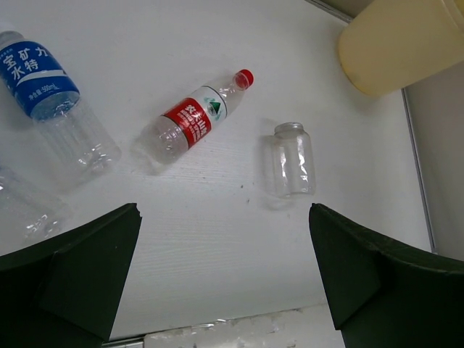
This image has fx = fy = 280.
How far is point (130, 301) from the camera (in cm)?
36.1
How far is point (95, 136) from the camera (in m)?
0.38
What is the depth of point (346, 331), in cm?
10.2
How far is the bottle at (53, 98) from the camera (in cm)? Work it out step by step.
Real size ≈ 6.3 cm
Opposite edges: (27, 115), (76, 85)
Apparent size = √((76 - 27)² + (115 - 85)²) = 57 px
Depth = focal length · real size / apparent size = 280 · 6.3 / 57 = 30.9 cm
